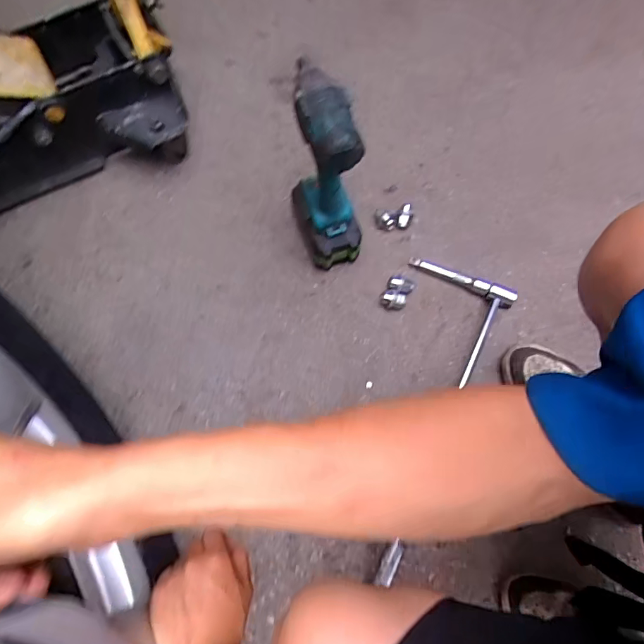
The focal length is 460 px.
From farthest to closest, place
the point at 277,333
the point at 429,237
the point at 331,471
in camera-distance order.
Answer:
the point at 429,237 → the point at 277,333 → the point at 331,471

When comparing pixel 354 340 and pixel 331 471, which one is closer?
pixel 331 471

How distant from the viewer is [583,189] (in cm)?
79.2

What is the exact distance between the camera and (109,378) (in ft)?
2.169

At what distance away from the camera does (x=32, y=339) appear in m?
0.472

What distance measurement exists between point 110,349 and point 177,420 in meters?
0.153

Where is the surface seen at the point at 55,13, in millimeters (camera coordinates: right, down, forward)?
(-410, -474, 709)

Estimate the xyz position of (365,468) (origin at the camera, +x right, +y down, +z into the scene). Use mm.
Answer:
(22, 75, 236)

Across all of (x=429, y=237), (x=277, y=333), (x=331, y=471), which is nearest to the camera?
(x=331, y=471)

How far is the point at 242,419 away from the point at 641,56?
103.9cm

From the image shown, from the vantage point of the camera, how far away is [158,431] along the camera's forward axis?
63.0cm

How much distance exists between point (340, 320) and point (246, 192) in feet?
0.930

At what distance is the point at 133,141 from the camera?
739mm

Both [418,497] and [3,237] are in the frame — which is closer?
[418,497]

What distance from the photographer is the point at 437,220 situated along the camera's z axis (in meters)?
0.761

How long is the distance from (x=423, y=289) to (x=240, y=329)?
287mm

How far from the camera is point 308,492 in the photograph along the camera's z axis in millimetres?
229

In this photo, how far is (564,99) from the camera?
2.733ft

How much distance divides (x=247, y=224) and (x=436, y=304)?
1.103 ft

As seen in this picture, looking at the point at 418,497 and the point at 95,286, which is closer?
the point at 418,497

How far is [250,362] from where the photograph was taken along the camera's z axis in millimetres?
677

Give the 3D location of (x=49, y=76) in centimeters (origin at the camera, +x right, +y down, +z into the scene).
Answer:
(-40.5, -36.5, 68.5)

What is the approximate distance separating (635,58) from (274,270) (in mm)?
845
